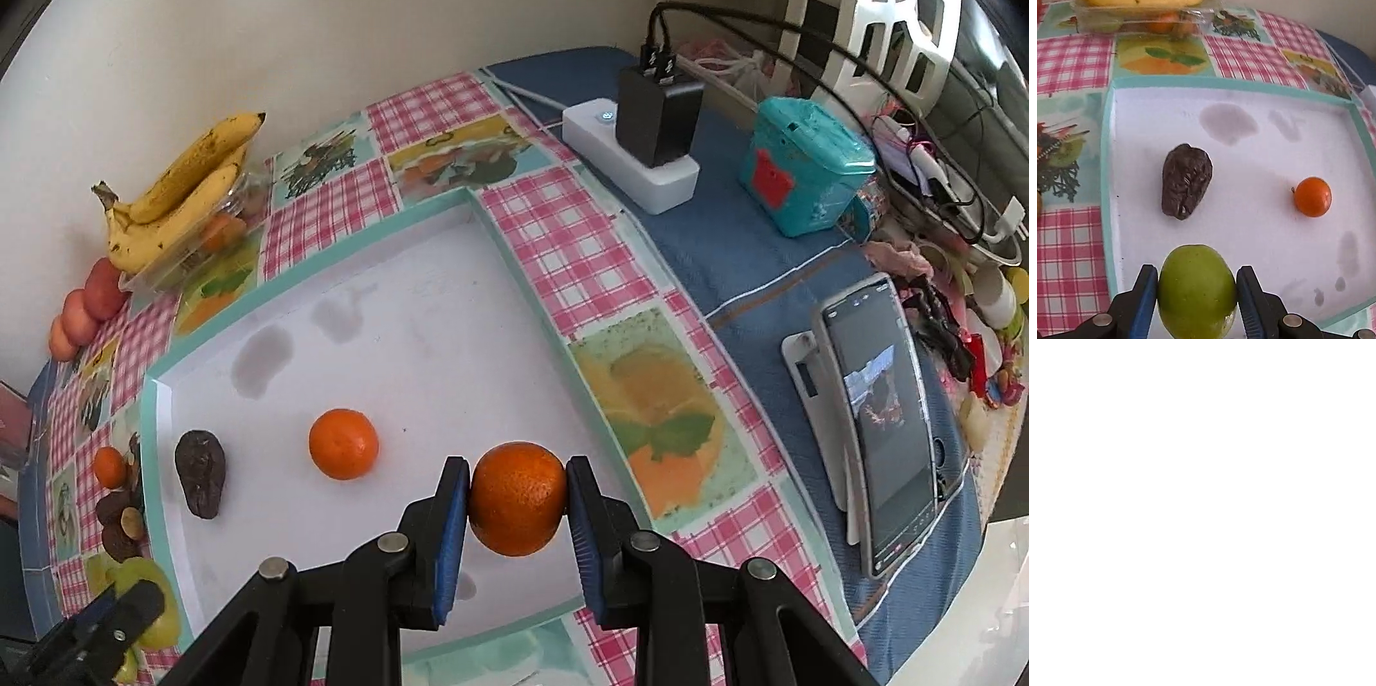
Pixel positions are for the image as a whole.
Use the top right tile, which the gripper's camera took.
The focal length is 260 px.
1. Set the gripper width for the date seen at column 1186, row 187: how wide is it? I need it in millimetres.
Best guess: 35mm.
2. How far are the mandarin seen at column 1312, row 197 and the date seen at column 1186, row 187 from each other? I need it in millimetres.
About 110mm.
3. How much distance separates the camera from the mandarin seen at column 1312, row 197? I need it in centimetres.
About 20.5cm from the camera.
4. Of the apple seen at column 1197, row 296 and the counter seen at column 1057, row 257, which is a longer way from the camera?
The counter is farther.
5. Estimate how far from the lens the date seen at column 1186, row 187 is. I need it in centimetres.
18.6cm or so.
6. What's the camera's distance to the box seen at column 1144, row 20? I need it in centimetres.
Its depth is about 24.2cm.
